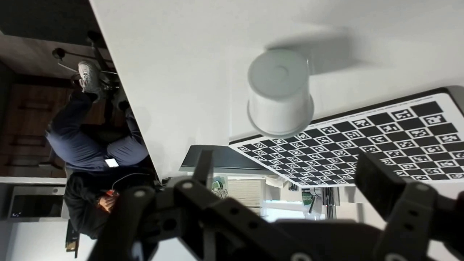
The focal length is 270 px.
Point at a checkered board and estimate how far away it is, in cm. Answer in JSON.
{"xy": [410, 131], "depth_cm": 28.3}
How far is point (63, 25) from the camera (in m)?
1.581
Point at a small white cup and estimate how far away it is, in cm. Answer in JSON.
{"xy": [281, 104], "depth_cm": 16.0}
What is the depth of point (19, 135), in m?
2.189
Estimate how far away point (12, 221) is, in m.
2.274
